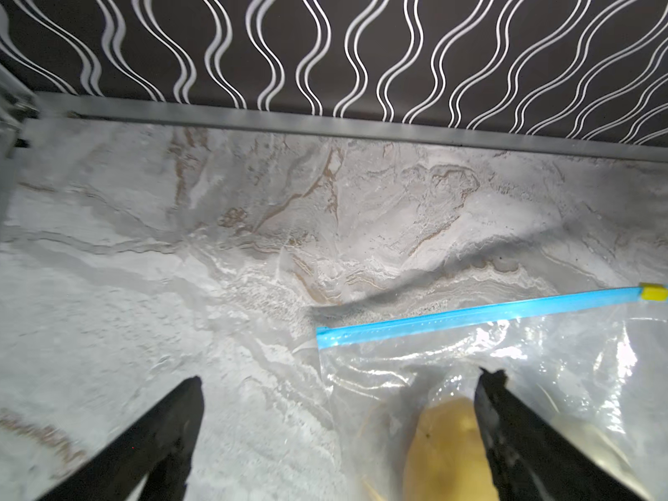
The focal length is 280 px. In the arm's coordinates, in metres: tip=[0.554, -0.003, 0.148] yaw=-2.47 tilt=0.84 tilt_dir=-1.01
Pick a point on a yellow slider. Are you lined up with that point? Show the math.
Yellow slider: at (655, 292)
Where the gripper would land if it went straight down: (316, 370)
Offset right in the picture ≈ 0.236 m
Offset up in the picture ≈ 0.048 m
Picture right, in the arm's axes = (cos(yaw), sin(yaw)) = (cos(-2.47), sin(-2.47)) = (-0.783, -0.622)
Picture up, in the arm's axes = (-sin(yaw), cos(yaw)) = (0.622, -0.783)
Move = offset right · picture right + offset up · picture up = 0.236 · (-0.783, -0.622) + 0.048 · (0.622, -0.783) = (-0.155, -0.184) m
Target = tip + move = (0.554, -0.003) + (-0.155, -0.184) = (0.399, -0.187) m
Length of the move = √((-0.155)² + (-0.184)²) = 0.241 m
Lined up (within 0.02 m)? 0.241 ≥ 0.02, so no
